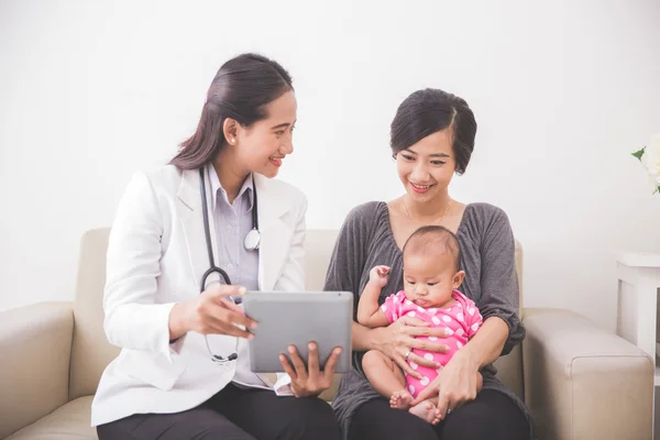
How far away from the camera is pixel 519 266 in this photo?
2.14m

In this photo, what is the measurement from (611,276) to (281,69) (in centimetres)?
148

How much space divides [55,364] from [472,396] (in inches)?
49.4

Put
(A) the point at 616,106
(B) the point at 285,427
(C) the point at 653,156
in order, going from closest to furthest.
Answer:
(B) the point at 285,427 → (C) the point at 653,156 → (A) the point at 616,106

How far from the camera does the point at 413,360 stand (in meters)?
1.60

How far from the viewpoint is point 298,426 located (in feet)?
4.64

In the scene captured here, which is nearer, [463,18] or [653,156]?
[653,156]

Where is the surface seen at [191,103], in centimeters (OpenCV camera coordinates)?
(-52, -44, 245)

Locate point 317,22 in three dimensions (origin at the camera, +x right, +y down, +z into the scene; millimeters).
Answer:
(-47, -735, 2416)

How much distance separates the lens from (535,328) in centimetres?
195

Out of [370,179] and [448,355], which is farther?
[370,179]

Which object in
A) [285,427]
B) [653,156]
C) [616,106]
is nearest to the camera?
[285,427]

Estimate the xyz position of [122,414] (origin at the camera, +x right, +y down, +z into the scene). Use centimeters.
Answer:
(-45, 42, 140)

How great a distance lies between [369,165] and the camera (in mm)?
2410

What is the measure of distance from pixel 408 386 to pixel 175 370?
1.90 ft

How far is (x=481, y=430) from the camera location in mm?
1447

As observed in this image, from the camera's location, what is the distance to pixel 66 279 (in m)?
2.49

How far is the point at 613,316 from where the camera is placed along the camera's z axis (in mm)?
2381

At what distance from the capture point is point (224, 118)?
158 cm

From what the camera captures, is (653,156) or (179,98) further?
(179,98)

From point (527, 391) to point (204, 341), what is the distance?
104 cm

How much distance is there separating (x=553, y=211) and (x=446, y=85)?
0.61m

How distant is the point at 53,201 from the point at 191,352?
4.26 ft
